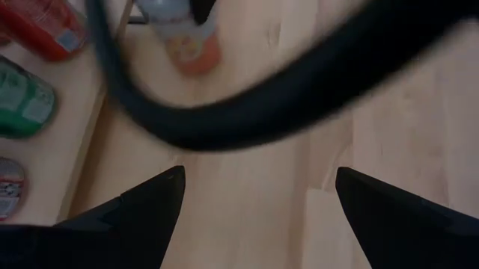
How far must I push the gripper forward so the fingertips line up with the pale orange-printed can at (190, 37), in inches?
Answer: It's 6 in.
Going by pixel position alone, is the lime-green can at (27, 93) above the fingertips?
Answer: Yes.
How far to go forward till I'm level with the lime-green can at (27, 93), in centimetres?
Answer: 11 cm.
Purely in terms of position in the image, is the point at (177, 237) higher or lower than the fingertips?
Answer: The point at (177, 237) is lower in the image.
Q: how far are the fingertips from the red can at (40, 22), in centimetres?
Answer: approx 24 cm
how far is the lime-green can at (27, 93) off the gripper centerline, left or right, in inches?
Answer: About 8 in left.
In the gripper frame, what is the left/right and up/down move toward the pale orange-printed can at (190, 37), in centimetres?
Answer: It's 6 cm left and 7 cm up in the gripper's frame.
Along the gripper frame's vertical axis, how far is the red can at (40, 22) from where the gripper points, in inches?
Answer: The up/down offset of the red can at (40, 22) from the tool axis, in the tool frame, is 3 in up.
